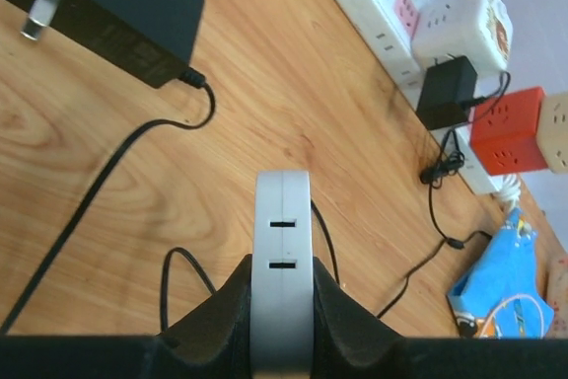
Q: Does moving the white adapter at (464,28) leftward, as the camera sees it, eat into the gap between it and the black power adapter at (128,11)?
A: yes
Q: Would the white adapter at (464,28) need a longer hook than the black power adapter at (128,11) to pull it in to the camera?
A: yes
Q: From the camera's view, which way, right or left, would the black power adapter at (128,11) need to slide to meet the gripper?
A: right
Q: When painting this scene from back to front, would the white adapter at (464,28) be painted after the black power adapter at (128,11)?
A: no
